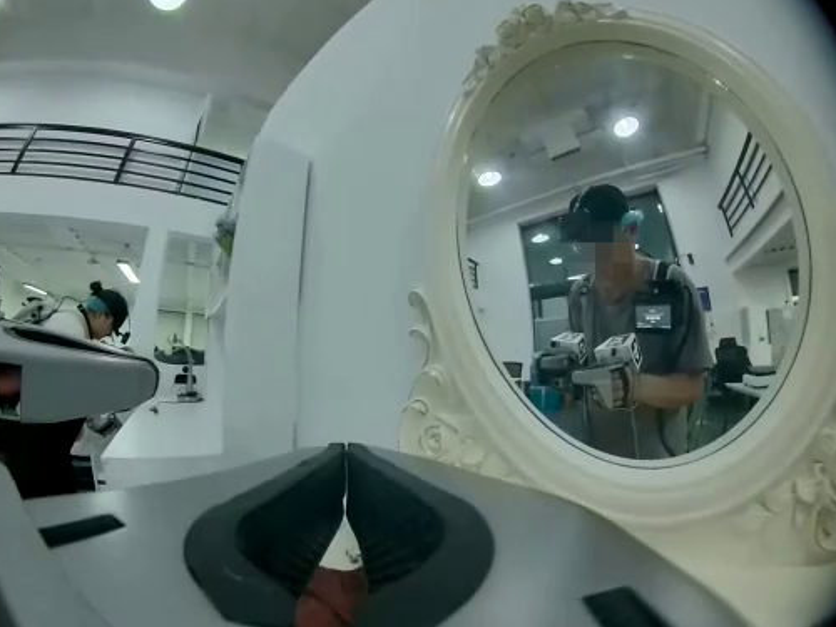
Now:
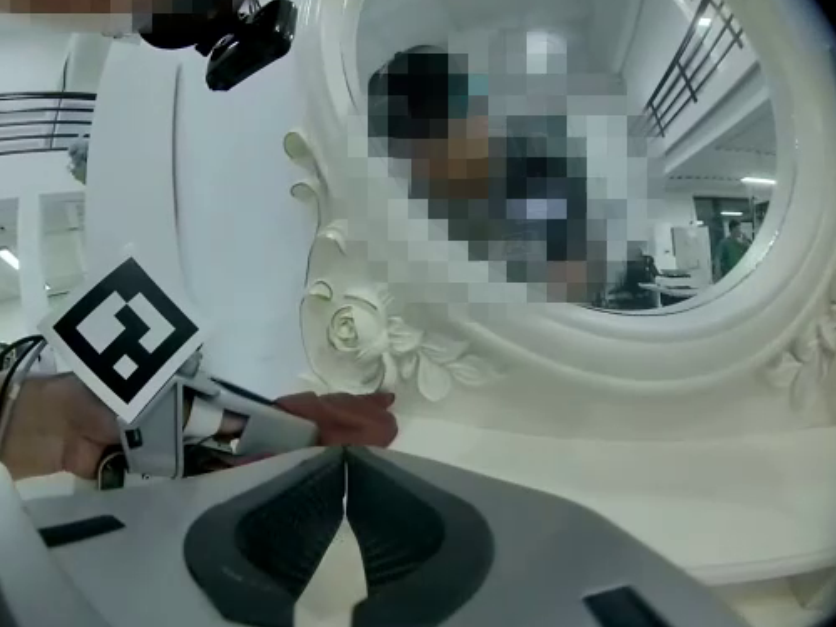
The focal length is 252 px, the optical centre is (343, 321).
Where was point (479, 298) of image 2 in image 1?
[523, 440]
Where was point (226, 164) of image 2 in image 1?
[353, 278]
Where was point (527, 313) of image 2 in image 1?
[550, 456]
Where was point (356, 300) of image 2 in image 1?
[444, 422]
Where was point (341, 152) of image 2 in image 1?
[450, 319]
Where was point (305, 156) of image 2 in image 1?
[423, 309]
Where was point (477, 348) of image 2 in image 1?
[518, 470]
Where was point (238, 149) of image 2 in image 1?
[364, 270]
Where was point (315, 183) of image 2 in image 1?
[427, 333]
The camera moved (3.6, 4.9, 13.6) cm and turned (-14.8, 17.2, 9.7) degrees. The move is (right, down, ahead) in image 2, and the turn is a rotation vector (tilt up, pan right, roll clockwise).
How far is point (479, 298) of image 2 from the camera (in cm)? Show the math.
Same point in image 1: (523, 440)
Lens distortion: too large to triangulate
Estimated depth ≈ 16.5 cm
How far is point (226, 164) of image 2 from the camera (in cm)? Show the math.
Same point in image 1: (353, 278)
Lens distortion: too large to triangulate
Estimated depth ≈ 40.2 cm
